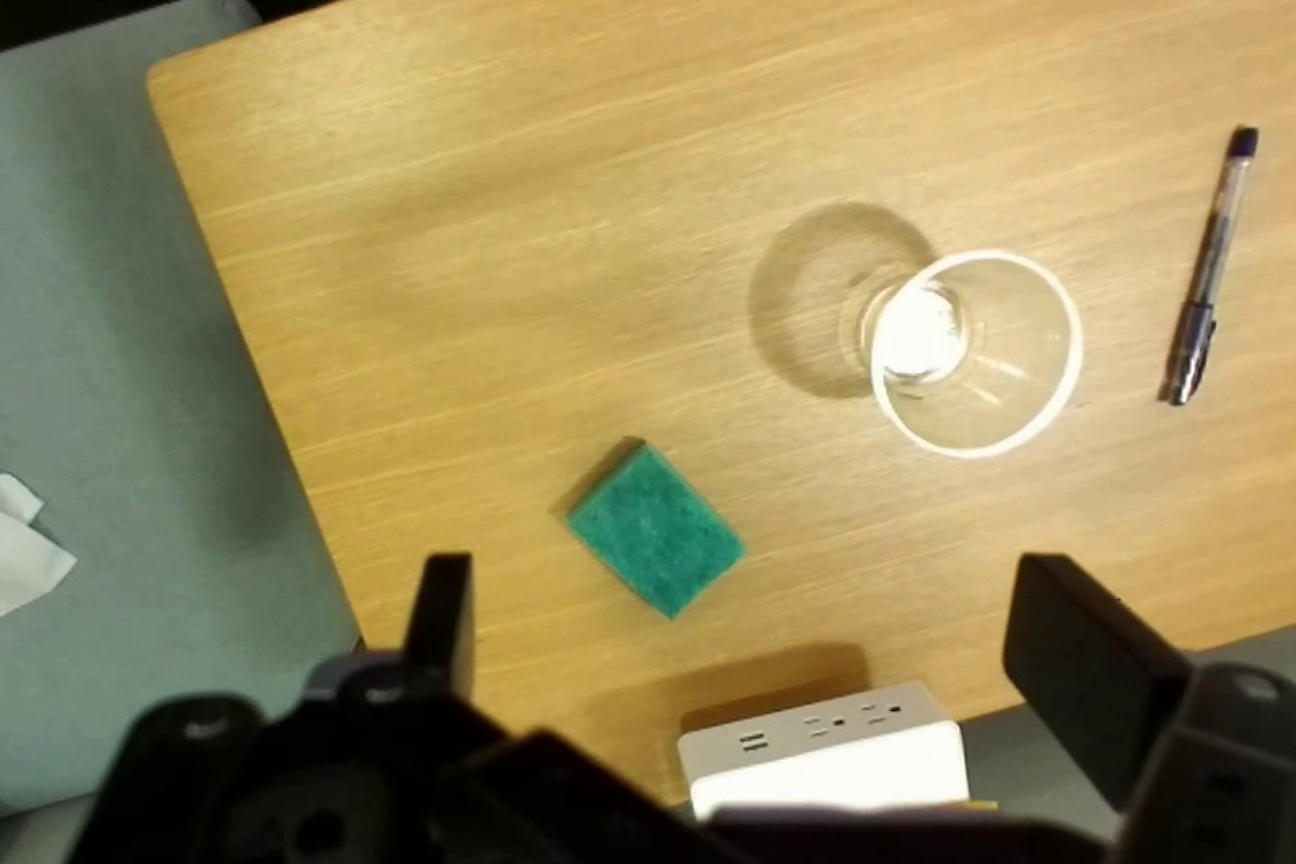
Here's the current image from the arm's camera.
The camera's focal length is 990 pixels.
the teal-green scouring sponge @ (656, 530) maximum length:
9 centimeters
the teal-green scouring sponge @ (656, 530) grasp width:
6 centimeters
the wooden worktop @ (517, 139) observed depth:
49 centimeters
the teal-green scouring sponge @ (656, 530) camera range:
54 centimeters
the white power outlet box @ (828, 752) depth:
52 centimeters
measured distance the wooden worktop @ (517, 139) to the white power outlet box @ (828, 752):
35 centimeters
